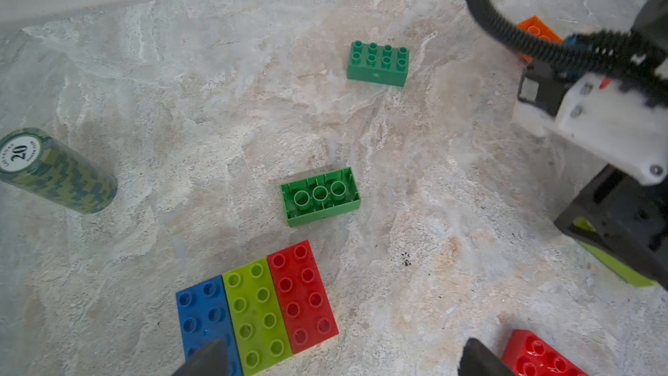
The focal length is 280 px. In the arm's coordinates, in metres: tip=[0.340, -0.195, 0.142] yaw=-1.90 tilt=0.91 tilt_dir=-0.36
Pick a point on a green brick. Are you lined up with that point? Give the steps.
Green brick: pixel (322, 196)
Spot straight below the gripper: (338, 338)
Error right in the picture ~ -0.014 m
Error up in the picture ~ 0.104 m
Picture right, in the arm's axes = (cos(yaw), sin(yaw)) = (cos(-1.90), sin(-1.90)) = (-0.323, -0.946)
Picture up, in the arm's axes = (-sin(yaw), cos(yaw)) = (0.946, -0.323)
Move = error right * picture right + error up * picture up = -0.014 * (-0.323, -0.946) + 0.104 * (0.946, -0.323) = (0.103, -0.020) m
Target = tip + move = (0.340, -0.195) + (0.103, -0.020) = (0.443, -0.215) m
Distance to move = sqrt(0.103**2 + (-0.020)**2) = 0.105 m
Lined up (within 0.02 m)? 0.105 >= 0.02, so no
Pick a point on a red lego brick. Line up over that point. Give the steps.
Red lego brick: pixel (308, 315)
Spot straight below the gripper: (338, 338)
Error right in the picture ~ -0.019 m
Error up in the picture ~ 0.013 m
Picture right, in the arm's axes = (cos(yaw), sin(yaw)) = (cos(-1.90), sin(-1.90)) = (-0.323, -0.946)
Picture up, in the arm's axes = (-sin(yaw), cos(yaw)) = (0.946, -0.323)
Move = error right * picture right + error up * picture up = -0.019 * (-0.323, -0.946) + 0.013 * (0.946, -0.323) = (0.018, 0.014) m
Target = tip + move = (0.340, -0.195) + (0.018, 0.014) = (0.358, -0.181) m
Distance to move = sqrt(0.018**2 + 0.014**2) = 0.023 m
Lined up before the move (within 0.02 m)? 0.023 >= 0.02, so no
